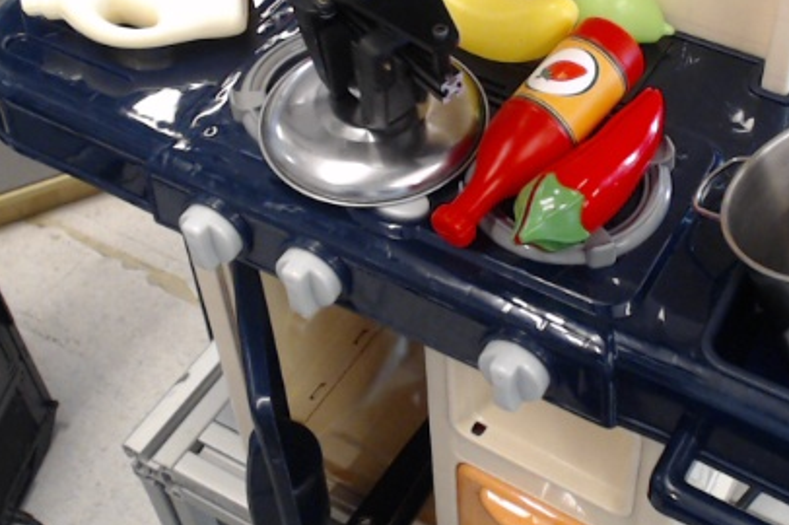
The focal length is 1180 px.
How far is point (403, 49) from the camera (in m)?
0.414
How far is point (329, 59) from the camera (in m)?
0.457
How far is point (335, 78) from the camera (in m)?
0.466
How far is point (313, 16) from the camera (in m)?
0.437
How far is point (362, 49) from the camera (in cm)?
41.7
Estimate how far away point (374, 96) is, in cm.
42.9
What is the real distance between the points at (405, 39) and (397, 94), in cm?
2.4
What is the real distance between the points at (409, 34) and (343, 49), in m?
0.071
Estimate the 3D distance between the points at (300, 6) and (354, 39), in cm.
3.1
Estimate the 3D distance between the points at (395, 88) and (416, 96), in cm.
2.8
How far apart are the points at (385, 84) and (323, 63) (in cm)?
4.8
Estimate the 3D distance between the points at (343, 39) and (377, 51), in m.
0.049
